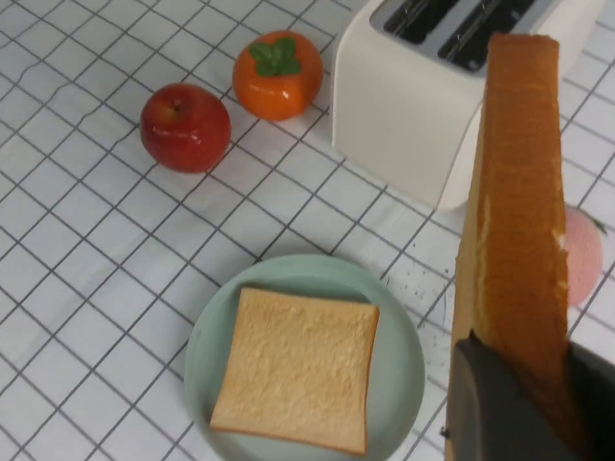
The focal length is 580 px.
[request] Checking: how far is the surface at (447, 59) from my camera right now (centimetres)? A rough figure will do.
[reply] That's 39 cm.
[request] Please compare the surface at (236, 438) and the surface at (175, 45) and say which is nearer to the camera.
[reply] The closer one is the surface at (236, 438).
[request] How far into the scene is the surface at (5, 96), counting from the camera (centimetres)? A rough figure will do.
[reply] Maybe 65 cm.
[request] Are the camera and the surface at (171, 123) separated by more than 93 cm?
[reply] no
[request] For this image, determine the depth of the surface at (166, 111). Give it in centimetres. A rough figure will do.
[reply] Roughly 51 cm.
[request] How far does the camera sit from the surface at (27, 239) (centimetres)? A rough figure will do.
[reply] Roughly 56 cm from the viewpoint.
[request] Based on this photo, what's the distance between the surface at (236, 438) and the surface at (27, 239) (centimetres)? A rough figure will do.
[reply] Estimated: 29 cm.
